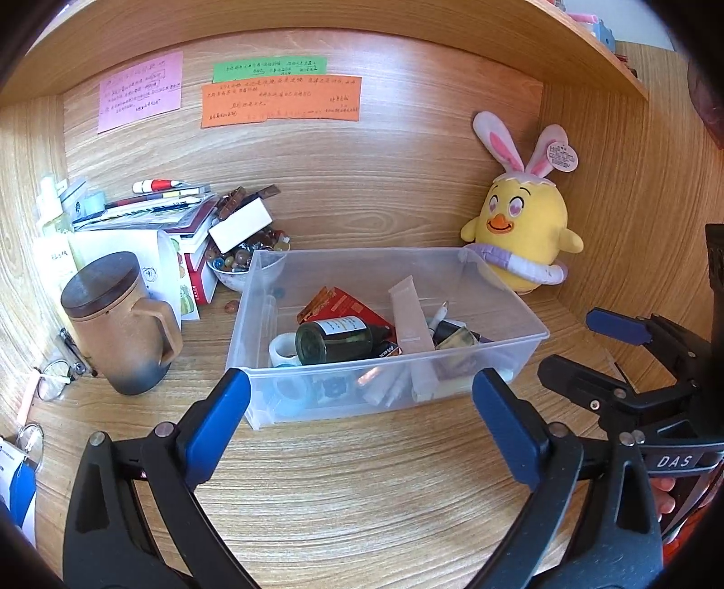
Q1. which one closer to camera, pixel x=513, y=283 or the red packet at x=349, y=306?
A1. The red packet at x=349, y=306.

Q2. Which has more distance from the camera: the wooden desk at x=362, y=476 or the sticky notes at x=281, y=100?
A2. The sticky notes.

Q3. Tell me how much more distant the pen at x=438, y=315 is than the white tape roll at x=283, y=350.
A3. About 0.050 m.

Q4. What's nearer the camera in this picture, the dark green bottle at x=335, y=340 or the white box at x=240, y=225?
A4. The dark green bottle.

Q5. For the yellow plush chick at x=521, y=227 and the pale pink tube at x=410, y=324, which is farther from the camera?
A5. The yellow plush chick.

Q6. Which is closer to where the photo was taken from, pixel x=326, y=323 or pixel x=516, y=275?
A6. Pixel x=326, y=323.

Q7. By how much does the camera's distance to pixel x=424, y=211 exceed its distance to pixel x=236, y=181?
A7. About 0.093 m.

Q8. Can you tell how far pixel x=498, y=160 is from the camera?
A8. About 0.369 m.

